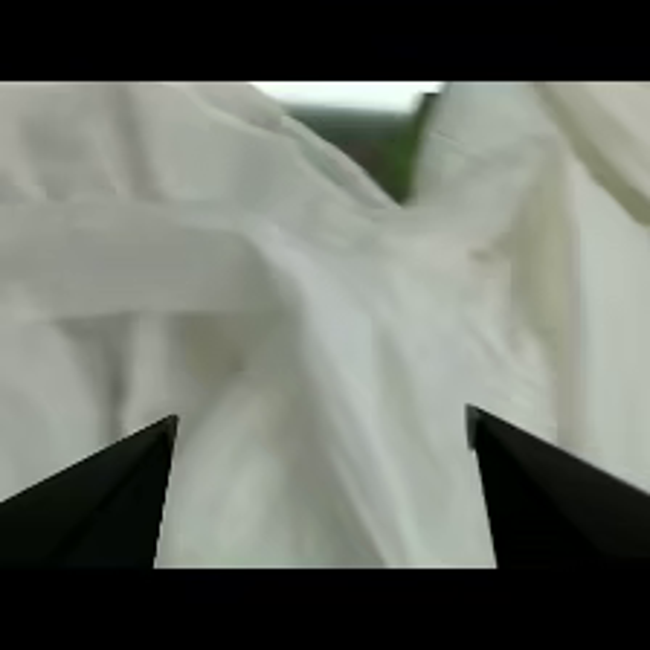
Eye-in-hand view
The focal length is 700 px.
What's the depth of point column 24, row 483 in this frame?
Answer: 369 millimetres
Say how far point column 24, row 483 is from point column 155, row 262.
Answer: 137 millimetres
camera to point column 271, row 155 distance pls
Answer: 411 millimetres
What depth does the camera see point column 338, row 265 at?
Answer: 410 millimetres
